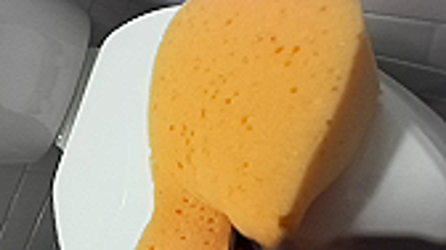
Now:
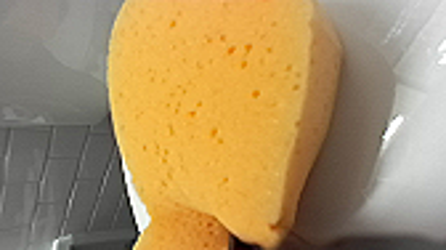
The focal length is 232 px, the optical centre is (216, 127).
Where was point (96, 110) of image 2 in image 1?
[36, 149]
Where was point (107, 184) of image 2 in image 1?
[42, 225]
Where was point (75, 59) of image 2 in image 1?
[19, 106]
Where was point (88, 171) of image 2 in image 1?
[22, 211]
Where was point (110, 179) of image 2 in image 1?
[45, 219]
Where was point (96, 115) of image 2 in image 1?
[36, 154]
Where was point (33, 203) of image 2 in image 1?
out of view
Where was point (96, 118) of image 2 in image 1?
[35, 157]
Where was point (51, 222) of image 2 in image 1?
out of view
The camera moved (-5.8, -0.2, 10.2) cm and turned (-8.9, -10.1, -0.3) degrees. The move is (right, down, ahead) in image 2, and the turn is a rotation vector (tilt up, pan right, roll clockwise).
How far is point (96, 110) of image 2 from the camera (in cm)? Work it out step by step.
Same point in image 1: (36, 149)
Lens distortion: small
With the camera's turn undone = (36, 149) rotated by (8.9, 10.1, 0.3) degrees = (94, 112)
Disparity in x = 94 - 96 = -2 px, too small to triangulate
Estimated depth ≈ 42.2 cm
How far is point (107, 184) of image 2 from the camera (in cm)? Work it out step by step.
Same point in image 1: (42, 225)
Lens distortion: small
With the camera's turn undone = (42, 225) rotated by (8.9, 10.1, 0.3) degrees = (105, 177)
Disparity in y = 177 - 184 = -7 px, too small to triangulate
Estimated depth ≈ 73.4 cm
